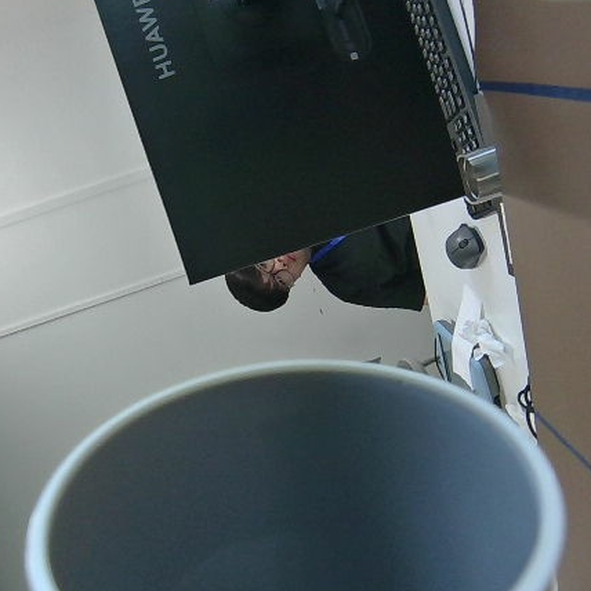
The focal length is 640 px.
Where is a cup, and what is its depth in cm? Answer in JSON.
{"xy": [281, 510], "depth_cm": 14.2}
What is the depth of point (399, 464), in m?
0.131
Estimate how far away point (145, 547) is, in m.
0.123
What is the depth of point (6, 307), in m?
2.671
